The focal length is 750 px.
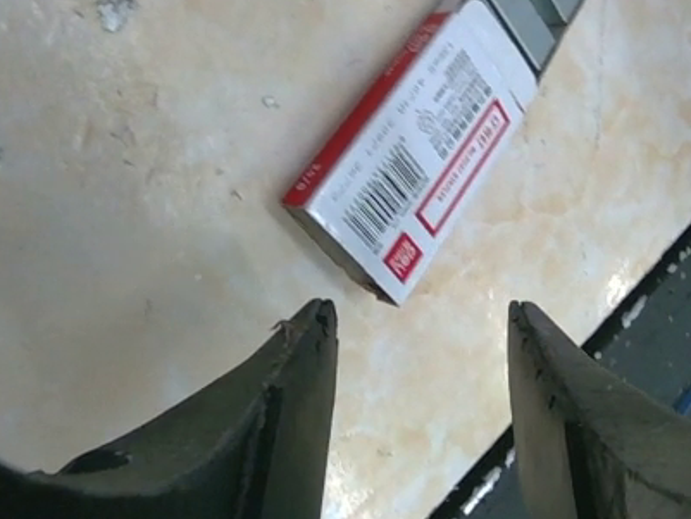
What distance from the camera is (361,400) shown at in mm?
203

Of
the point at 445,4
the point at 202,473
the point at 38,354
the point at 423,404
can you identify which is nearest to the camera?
the point at 202,473

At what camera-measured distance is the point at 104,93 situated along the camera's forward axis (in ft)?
0.49

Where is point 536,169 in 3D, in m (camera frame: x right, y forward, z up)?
(0.062, 0.236, 0.029)

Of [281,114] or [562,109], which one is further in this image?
[562,109]

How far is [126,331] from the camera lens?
160mm

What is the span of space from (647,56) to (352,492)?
188 millimetres

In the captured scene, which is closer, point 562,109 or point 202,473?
point 202,473

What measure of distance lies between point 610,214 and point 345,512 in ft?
0.47

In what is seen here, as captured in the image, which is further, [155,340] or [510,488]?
[510,488]

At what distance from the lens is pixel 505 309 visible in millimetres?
236

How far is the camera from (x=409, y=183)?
0.18 m

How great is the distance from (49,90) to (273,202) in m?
0.05

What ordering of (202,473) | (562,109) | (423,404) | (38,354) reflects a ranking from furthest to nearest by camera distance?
(562,109) > (423,404) > (38,354) > (202,473)

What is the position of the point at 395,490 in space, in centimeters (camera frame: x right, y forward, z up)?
(1.5, 21.7, -6.6)

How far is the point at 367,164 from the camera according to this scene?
17.7 cm

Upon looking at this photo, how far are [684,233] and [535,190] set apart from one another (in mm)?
111

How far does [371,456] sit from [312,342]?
0.10m

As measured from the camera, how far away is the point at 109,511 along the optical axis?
4.6 cm

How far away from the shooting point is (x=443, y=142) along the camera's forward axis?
0.624 feet

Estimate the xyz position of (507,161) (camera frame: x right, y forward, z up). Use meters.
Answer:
(0.051, 0.226, 0.031)

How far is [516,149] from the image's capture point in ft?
0.75

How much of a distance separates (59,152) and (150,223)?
0.02 meters
